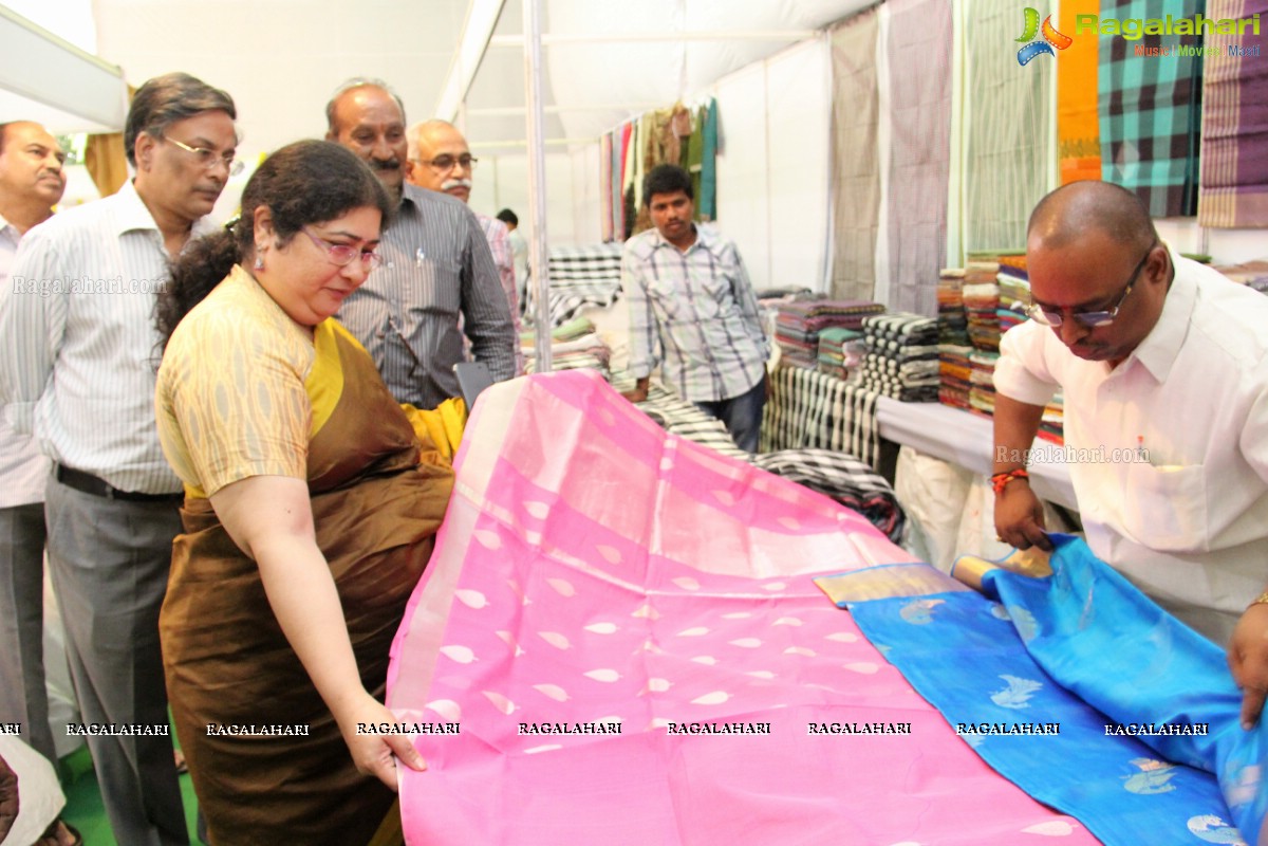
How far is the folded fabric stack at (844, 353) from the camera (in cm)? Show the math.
Endpoints: (841, 327), (841, 379)
Real span ≈ 23.1 cm
Span in the image = 379 - 327 = 52 px
Focal length ≈ 1010 px
Depth = focal length · real span / span in the image = 1010 · 23.1 / 52 = 448.7 cm
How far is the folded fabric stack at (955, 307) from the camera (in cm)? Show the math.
Endpoints: (948, 269), (954, 344)
Real span ≈ 28.8 cm
Span in the image = √((954 - 948)² + (344 - 269)²) = 75 px
Depth = focal length · real span / span in the image = 1010 · 28.8 / 75 = 387.8 cm
